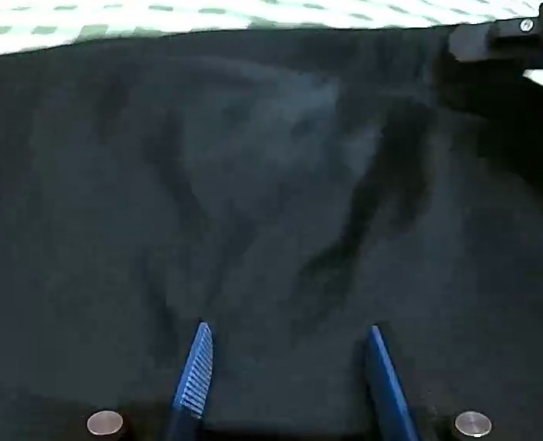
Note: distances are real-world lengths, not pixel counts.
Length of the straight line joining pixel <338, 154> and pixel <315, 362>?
7.9 centimeters

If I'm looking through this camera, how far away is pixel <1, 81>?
18.4 centimeters

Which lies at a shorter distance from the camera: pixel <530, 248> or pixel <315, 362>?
pixel <315, 362>

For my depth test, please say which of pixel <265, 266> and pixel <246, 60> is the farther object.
pixel <246, 60>

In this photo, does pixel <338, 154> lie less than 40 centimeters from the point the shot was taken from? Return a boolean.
true

